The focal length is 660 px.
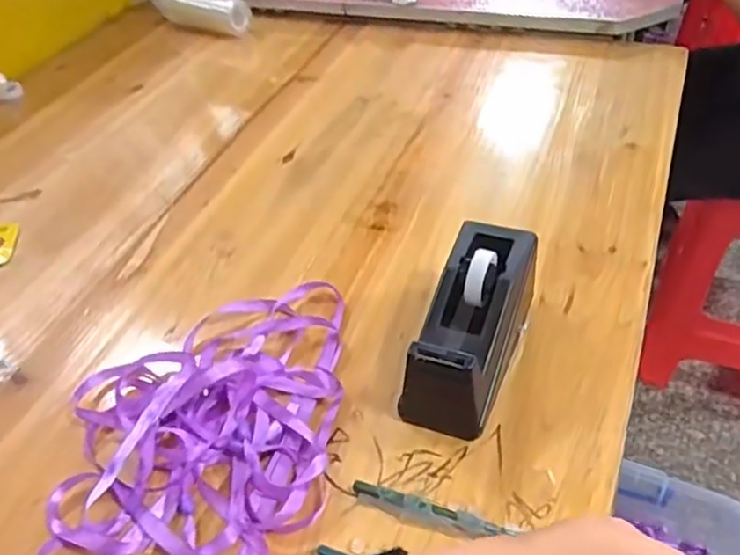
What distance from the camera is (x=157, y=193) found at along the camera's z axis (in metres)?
0.691

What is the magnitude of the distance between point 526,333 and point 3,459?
1.304 ft

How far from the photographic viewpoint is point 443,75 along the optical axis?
0.830 meters

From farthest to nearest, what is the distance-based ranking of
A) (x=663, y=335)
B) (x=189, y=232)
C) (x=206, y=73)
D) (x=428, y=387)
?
(x=663, y=335), (x=206, y=73), (x=189, y=232), (x=428, y=387)

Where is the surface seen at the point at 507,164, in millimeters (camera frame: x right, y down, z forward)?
(141, -116, 683)

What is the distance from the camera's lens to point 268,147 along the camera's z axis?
74.9 centimetres

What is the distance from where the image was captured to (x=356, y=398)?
473 millimetres

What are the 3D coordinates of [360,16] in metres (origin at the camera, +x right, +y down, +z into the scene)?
(-0.013, -0.380, 0.994)

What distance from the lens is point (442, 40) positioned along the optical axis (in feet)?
2.956

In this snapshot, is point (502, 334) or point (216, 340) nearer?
point (502, 334)

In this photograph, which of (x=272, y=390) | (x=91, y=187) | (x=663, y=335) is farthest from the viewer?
(x=663, y=335)

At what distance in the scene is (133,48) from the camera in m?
0.999

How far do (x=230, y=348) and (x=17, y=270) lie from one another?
0.869 feet

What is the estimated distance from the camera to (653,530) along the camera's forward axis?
3.009 ft

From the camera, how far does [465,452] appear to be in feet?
1.419

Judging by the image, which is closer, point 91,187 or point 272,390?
point 272,390

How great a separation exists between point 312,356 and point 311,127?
35.3 centimetres

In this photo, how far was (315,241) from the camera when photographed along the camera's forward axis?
618 millimetres

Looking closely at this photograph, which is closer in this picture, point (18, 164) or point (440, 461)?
point (440, 461)

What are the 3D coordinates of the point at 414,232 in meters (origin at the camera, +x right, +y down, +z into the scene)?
(0.042, -0.041, 0.612)

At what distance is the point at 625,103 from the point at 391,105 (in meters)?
0.264

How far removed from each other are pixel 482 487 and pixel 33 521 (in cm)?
28.8

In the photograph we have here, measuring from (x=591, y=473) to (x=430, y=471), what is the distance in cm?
10.3
